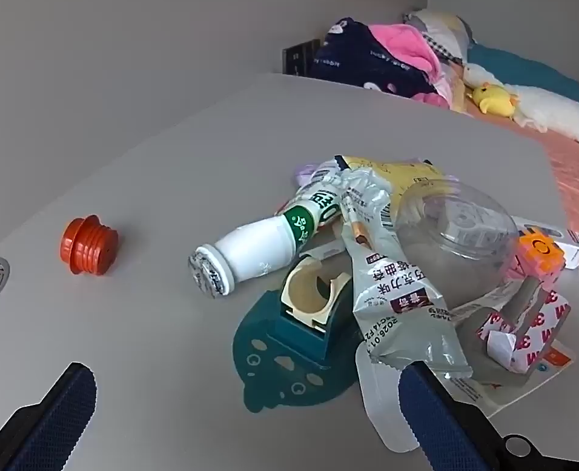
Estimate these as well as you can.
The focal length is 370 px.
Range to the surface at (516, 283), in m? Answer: roughly 0.203 metres
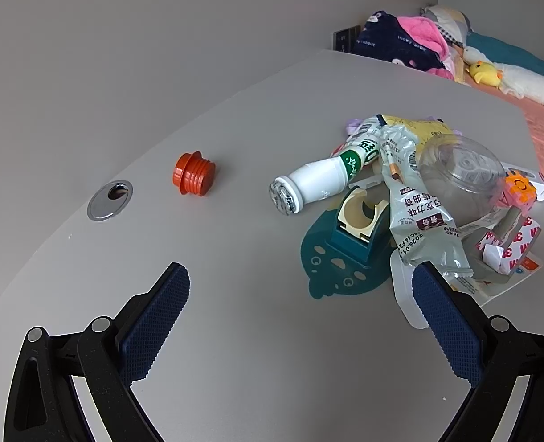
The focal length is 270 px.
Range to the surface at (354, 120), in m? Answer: roughly 0.296 metres
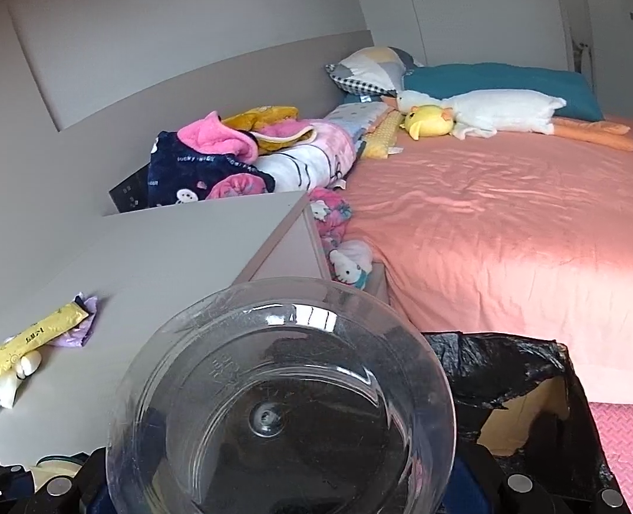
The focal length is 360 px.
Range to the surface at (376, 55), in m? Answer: roughly 1.778 metres
